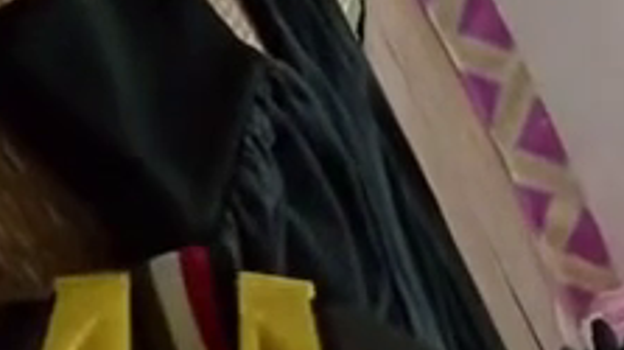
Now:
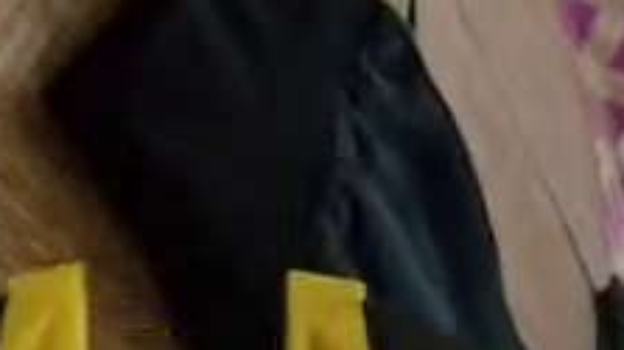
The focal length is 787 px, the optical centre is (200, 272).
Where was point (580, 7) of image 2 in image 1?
[534, 195]
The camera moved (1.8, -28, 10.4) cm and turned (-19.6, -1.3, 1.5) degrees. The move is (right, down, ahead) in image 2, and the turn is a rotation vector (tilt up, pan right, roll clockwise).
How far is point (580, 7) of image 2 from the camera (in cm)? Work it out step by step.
Match in image 1: (534, 195)
Lens distortion: too large to triangulate
Depth by eye ≈ 195.9 cm
